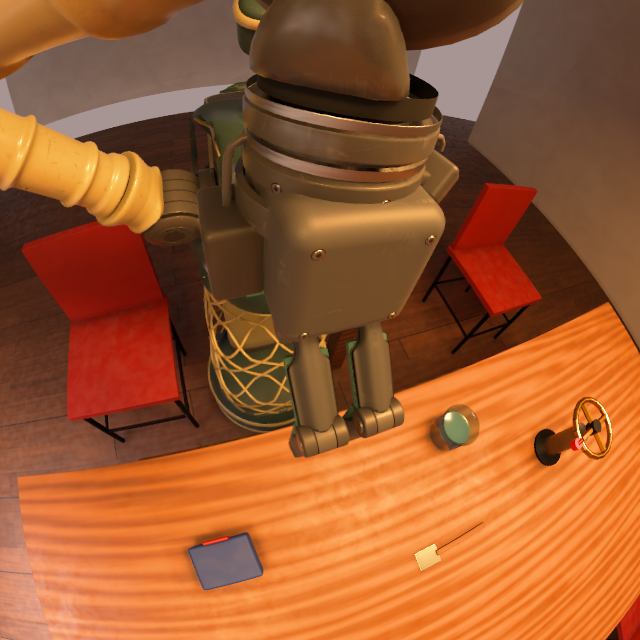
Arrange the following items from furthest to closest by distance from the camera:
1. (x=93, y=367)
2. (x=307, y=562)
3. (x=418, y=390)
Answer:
(x=93, y=367) → (x=418, y=390) → (x=307, y=562)

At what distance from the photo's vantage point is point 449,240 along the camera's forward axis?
247.5 centimetres

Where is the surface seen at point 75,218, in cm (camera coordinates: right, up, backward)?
(-203.7, 84.5, -208.6)

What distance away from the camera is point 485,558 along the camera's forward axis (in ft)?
1.778

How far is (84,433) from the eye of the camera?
1.288 metres

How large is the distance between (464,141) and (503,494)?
4.774m

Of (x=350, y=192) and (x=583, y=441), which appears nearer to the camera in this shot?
(x=350, y=192)

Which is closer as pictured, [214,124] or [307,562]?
[214,124]

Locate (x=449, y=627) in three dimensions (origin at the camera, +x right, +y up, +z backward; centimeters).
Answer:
(28.4, -67.4, -44.5)

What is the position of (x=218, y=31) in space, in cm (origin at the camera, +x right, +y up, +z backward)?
(-148.2, 421.1, -326.5)

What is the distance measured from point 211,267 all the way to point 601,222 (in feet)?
12.947

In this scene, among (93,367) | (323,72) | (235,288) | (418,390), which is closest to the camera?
(323,72)

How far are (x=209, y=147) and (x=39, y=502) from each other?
925 mm

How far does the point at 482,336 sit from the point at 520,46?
12.385ft

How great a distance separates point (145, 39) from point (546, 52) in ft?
17.188

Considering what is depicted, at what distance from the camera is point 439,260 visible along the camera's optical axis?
2313 millimetres

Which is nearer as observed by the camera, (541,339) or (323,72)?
(323,72)

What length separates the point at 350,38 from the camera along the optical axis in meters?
0.046

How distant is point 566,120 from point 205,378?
424.7cm

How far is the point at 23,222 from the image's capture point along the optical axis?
2005mm

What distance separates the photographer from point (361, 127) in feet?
0.223

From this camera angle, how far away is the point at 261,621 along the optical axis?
43.5 cm

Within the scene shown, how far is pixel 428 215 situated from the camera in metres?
0.092
